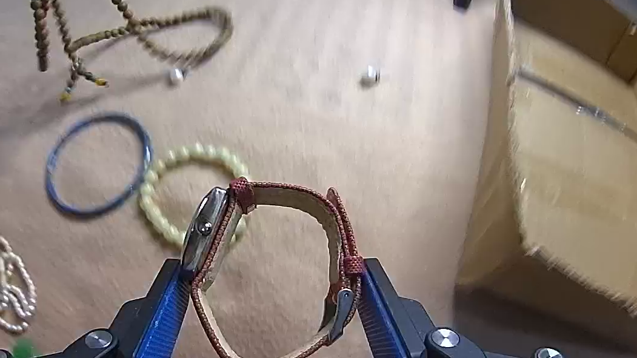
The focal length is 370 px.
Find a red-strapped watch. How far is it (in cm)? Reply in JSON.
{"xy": [217, 217], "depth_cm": 11.3}
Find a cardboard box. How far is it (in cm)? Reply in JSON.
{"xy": [557, 220], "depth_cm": 16.2}
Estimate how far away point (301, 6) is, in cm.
26.7
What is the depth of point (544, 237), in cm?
15.7
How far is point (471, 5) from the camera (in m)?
0.28
